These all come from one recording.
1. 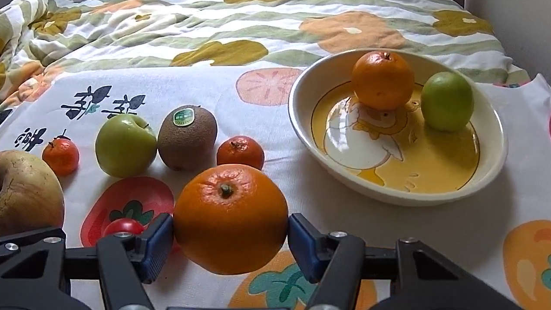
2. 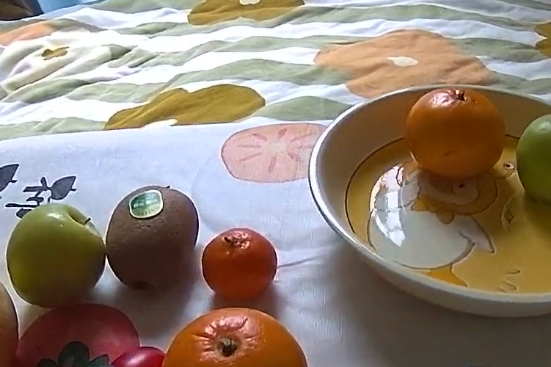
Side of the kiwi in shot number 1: left.
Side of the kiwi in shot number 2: left.
